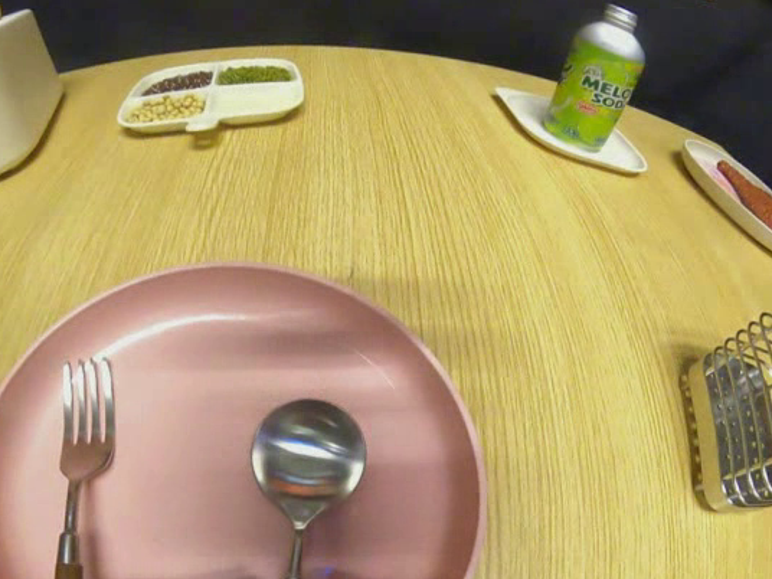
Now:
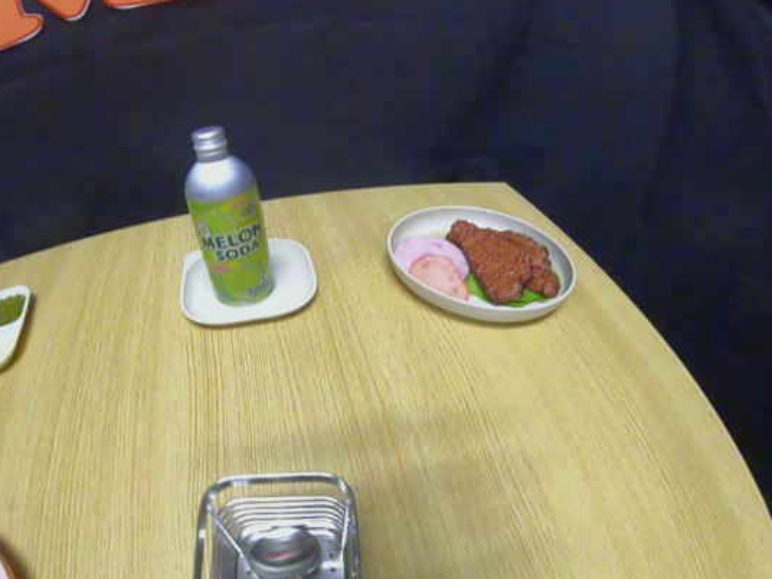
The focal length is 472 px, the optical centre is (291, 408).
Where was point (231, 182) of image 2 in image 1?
[634, 50]
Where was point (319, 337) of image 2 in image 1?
[658, 203]
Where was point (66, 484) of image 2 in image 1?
[449, 258]
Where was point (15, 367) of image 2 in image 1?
[297, 122]
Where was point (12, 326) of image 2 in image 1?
[282, 84]
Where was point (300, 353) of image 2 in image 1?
[653, 210]
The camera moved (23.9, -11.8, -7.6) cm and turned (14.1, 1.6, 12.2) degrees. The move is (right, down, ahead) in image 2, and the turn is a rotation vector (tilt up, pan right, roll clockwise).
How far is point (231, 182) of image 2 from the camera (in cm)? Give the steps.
Same point in image 1: (634, 50)
Lens distortion: too large to triangulate
Depth ≈ 32.4 cm
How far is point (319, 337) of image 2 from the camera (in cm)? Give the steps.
Same point in image 1: (658, 203)
Lens distortion: too large to triangulate
Depth ≈ 39.9 cm
